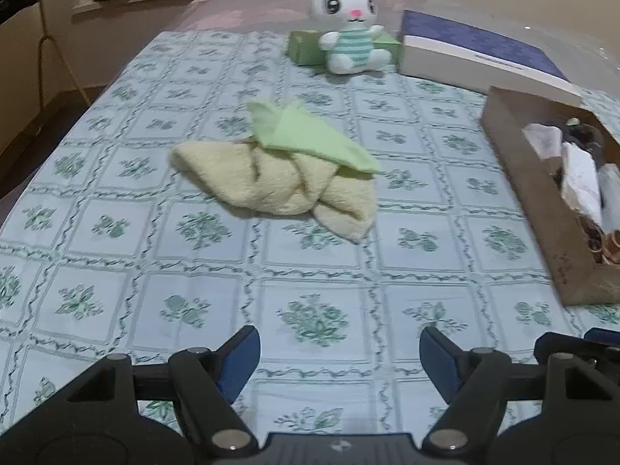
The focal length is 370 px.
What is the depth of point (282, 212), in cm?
34.0
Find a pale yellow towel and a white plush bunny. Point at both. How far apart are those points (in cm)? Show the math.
Pale yellow towel: at (246, 175), depth ≈ 34.3 cm
White plush bunny: at (343, 12), depth ≈ 49.6 cm
Gap in the image plane ≈ 30.8 cm
Depth gap = 49.6 − 34.3 = 15.3 cm
Total distance = √(gap in the image plane² + depth gap²) = √(30.8² + 15.3²) = 34.4 cm
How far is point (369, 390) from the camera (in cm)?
25.1
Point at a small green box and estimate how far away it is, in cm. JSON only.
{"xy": [302, 45], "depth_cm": 55.7}
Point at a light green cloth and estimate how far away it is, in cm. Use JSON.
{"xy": [291, 128], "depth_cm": 33.8}
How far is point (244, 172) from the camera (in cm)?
34.5
